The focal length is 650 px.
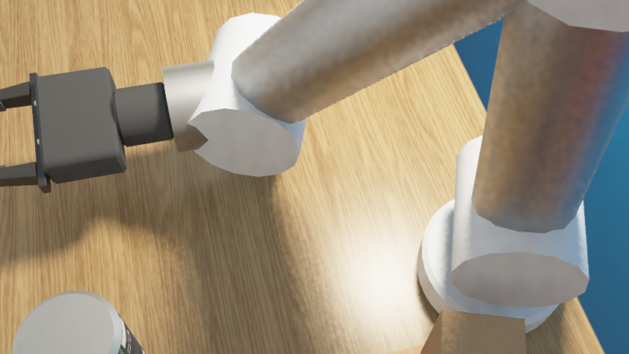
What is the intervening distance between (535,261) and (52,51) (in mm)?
527

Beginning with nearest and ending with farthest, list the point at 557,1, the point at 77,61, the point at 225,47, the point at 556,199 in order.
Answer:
the point at 557,1
the point at 556,199
the point at 225,47
the point at 77,61

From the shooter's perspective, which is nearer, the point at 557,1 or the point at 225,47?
the point at 557,1

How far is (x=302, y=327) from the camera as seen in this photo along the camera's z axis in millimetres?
530

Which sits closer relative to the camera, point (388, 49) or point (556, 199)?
point (388, 49)

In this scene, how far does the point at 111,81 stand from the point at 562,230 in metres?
0.36

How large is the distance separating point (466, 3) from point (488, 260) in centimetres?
19.5

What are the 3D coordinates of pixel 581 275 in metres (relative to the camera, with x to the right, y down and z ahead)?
(0.176, 0.065, 0.431)

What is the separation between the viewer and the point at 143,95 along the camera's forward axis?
0.51 metres

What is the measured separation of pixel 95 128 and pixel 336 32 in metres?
0.23

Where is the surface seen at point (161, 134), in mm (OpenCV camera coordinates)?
(-121, -33, 517)

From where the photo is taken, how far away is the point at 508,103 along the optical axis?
0.34m

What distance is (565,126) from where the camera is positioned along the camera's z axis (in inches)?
12.98

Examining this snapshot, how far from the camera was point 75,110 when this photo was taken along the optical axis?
50.4cm

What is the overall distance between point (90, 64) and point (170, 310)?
0.29 meters

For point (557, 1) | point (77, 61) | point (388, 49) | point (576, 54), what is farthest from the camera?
point (77, 61)

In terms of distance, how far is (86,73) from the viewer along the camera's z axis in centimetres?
51.8

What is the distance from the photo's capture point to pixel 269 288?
54.8 cm

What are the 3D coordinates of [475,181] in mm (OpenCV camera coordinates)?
(108, 3, 438)

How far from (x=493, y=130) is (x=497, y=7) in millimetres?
91

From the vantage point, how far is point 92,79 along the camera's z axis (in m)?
0.52

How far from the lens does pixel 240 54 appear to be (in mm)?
495

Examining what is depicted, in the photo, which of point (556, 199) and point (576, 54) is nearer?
point (576, 54)
